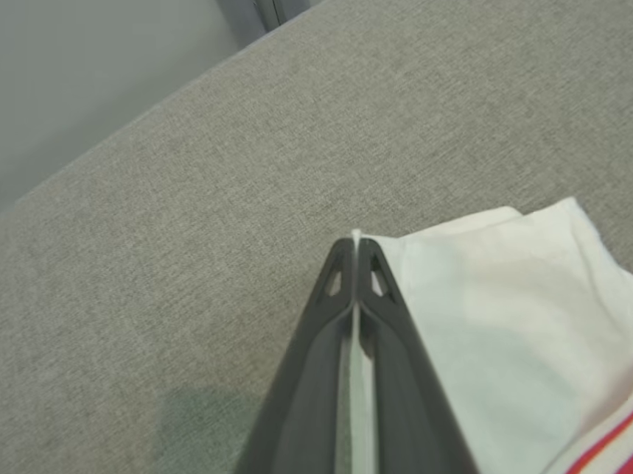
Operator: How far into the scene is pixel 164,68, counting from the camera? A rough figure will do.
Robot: Approx. 47 cm
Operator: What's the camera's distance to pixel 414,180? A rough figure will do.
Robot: Approx. 15 cm
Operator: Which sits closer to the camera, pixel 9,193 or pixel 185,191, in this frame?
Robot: Pixel 185,191
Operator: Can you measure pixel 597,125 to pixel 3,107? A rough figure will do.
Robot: Approx. 54 cm
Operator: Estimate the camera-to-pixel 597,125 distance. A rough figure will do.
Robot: Approx. 14 cm
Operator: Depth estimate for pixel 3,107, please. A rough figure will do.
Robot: Approx. 41 cm
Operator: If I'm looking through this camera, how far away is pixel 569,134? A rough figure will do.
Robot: Approx. 14 cm
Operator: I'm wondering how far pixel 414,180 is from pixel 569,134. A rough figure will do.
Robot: Approx. 7 cm
